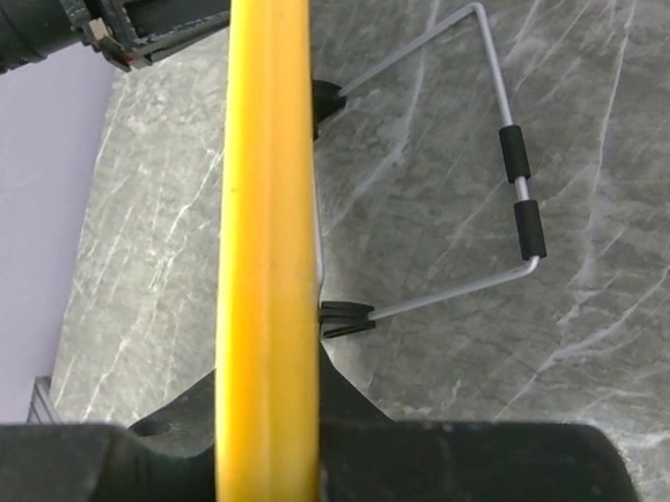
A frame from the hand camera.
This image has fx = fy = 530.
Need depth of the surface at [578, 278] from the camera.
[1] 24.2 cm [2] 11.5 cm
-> [1] 24.2 cm
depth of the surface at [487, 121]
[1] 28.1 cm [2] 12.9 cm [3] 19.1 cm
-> [1] 28.1 cm
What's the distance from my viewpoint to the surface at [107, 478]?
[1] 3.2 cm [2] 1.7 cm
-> [1] 3.2 cm
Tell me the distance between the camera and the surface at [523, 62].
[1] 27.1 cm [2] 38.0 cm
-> [1] 27.1 cm
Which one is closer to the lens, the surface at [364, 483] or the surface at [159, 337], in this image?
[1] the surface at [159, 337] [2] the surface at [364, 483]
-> [2] the surface at [364, 483]
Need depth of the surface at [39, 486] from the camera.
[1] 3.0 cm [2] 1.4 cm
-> [1] 3.0 cm
